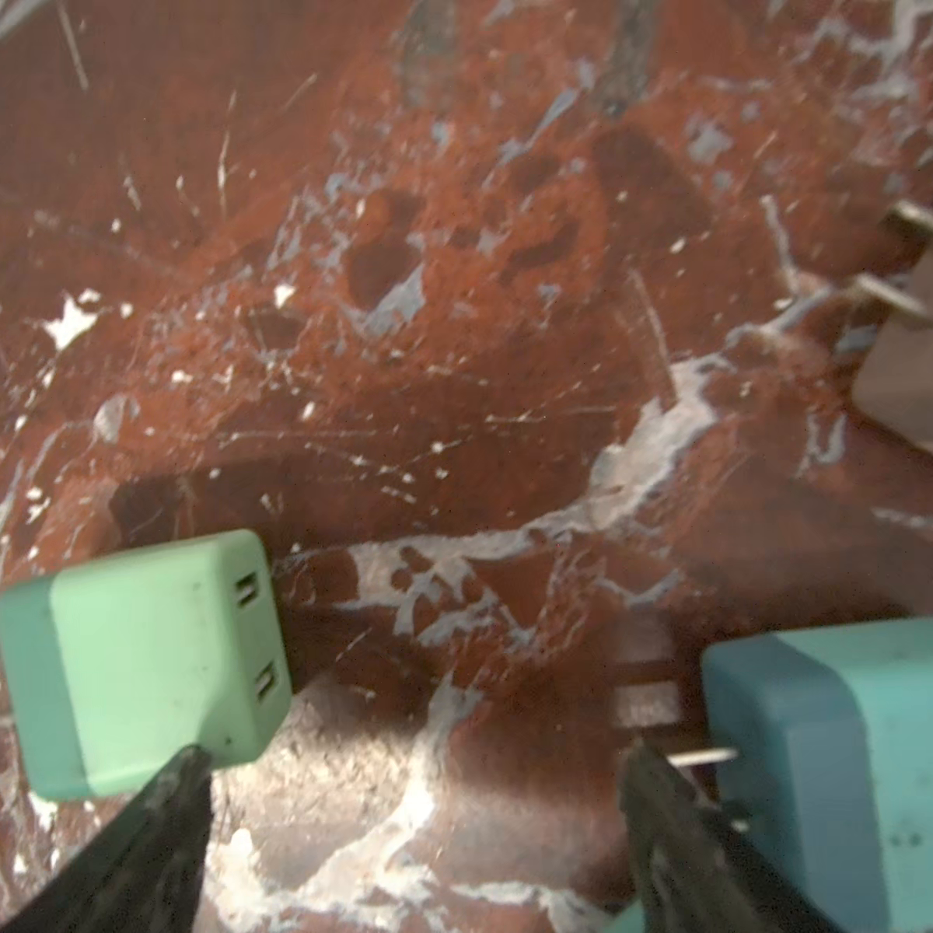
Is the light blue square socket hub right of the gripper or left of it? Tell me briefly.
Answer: Should be right.
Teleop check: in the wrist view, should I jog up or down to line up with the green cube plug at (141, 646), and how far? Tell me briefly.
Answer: Nudge it 16 millimeters up.
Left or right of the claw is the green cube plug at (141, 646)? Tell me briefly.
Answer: The green cube plug at (141, 646)? left.
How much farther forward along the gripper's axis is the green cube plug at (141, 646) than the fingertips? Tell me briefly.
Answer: The green cube plug at (141, 646) is 13 millimeters ahead.
